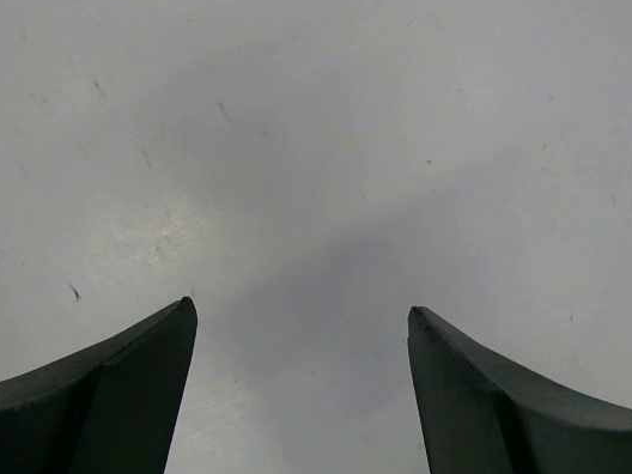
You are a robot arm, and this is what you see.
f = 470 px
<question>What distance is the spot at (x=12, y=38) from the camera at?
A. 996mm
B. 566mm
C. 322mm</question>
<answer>C. 322mm</answer>
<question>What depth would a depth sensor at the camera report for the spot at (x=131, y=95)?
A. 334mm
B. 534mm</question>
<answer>A. 334mm</answer>
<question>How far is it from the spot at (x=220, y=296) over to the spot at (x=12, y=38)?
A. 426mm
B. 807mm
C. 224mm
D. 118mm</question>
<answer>C. 224mm</answer>
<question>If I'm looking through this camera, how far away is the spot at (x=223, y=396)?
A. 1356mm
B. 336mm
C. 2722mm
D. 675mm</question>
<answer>B. 336mm</answer>
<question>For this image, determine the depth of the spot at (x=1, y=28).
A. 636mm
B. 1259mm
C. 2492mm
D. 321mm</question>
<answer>D. 321mm</answer>
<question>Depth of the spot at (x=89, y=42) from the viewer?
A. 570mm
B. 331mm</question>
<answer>B. 331mm</answer>
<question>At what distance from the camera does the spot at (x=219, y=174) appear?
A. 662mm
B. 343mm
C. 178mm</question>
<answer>B. 343mm</answer>
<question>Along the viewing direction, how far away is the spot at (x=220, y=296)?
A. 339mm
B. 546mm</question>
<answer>A. 339mm</answer>
